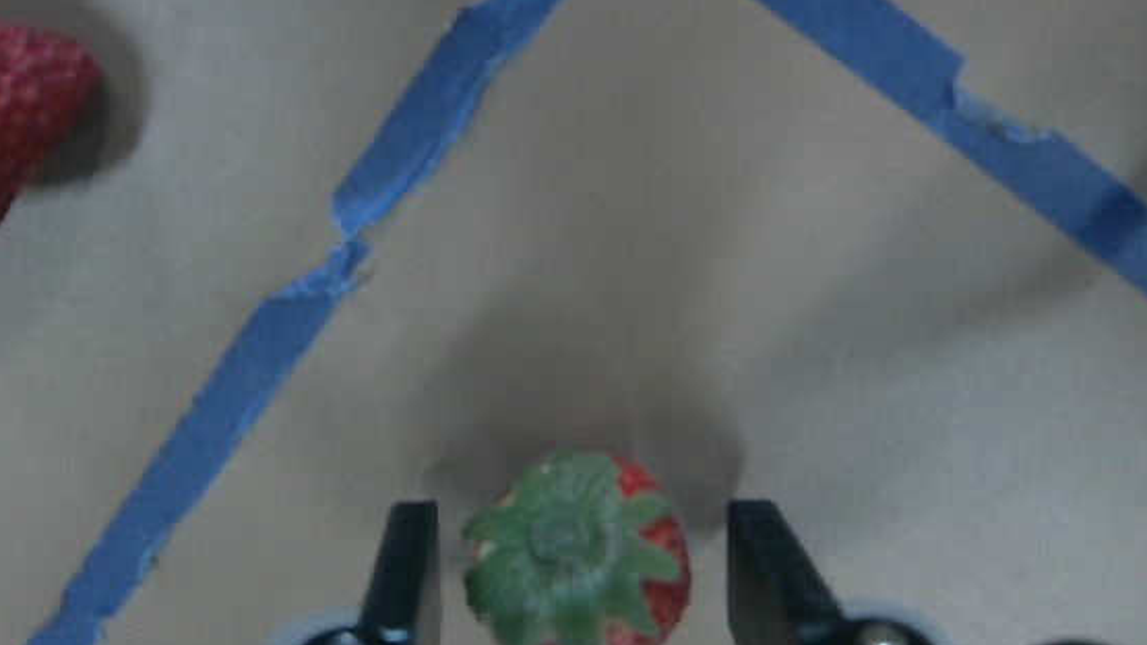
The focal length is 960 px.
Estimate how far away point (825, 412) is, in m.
0.147
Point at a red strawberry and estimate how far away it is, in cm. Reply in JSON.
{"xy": [577, 581], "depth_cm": 12.7}
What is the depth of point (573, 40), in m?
0.127
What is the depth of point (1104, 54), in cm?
12.7
